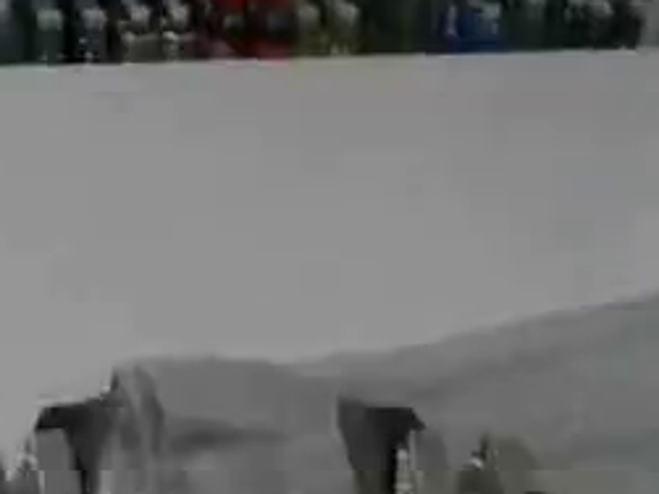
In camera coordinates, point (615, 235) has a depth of 0.512 m.
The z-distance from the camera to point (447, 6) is 1.410 m.
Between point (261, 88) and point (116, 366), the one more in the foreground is point (116, 366).
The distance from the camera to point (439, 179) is 0.541 m.
